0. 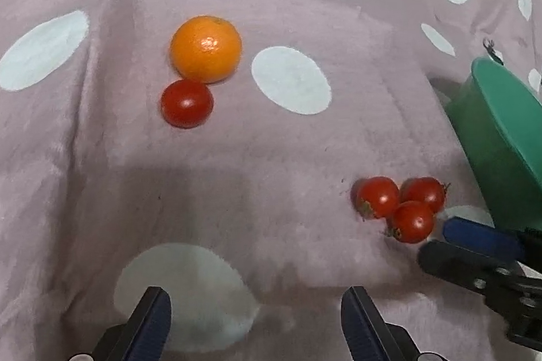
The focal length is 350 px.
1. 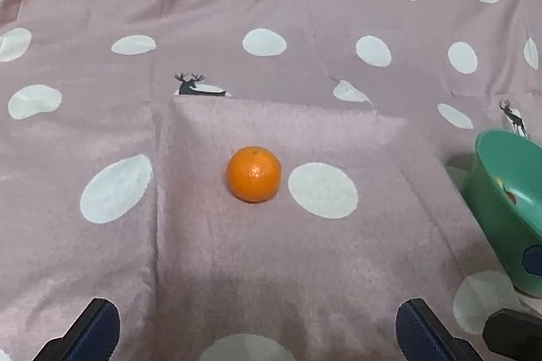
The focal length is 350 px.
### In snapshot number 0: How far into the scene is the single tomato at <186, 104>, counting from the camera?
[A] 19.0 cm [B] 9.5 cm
[A]

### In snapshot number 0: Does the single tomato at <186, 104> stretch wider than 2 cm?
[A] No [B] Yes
[B]

